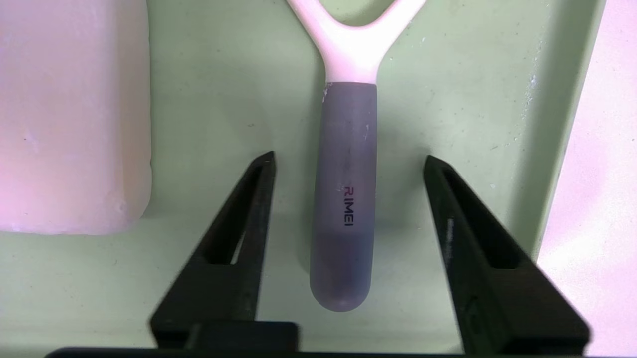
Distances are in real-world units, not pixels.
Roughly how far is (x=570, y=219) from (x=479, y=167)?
0.163 ft

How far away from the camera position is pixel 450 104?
0.121 meters

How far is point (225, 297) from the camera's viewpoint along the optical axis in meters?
0.070

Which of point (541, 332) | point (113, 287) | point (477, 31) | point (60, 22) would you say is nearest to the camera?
point (541, 332)

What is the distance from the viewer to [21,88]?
0.297 ft

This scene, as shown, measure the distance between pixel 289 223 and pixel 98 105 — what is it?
0.076 metres

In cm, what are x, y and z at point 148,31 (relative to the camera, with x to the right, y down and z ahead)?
(-6.0, -5.2, 11.1)

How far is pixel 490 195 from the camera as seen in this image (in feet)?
0.430

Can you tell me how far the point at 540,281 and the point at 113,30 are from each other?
5.07 inches

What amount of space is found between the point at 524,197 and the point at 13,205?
18.1cm

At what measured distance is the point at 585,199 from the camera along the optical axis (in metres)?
0.135

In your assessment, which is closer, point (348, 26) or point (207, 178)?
point (348, 26)

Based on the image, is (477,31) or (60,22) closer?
(60,22)

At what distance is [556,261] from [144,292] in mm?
183

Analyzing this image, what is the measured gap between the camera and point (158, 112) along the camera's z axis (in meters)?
0.120

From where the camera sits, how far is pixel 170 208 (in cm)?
13.0

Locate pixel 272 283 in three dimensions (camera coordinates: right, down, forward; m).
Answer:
(-0.021, 0.045, 0.140)

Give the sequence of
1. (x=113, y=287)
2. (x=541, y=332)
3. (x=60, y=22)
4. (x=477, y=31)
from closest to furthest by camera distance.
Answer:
(x=541, y=332)
(x=60, y=22)
(x=477, y=31)
(x=113, y=287)

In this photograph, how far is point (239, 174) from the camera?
0.416 feet

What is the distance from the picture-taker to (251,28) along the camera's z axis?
0.112 metres

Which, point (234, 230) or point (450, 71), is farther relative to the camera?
point (450, 71)

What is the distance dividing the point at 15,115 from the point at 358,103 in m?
0.102

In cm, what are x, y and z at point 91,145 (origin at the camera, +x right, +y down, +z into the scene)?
(-6.9, -1.1, 9.6)
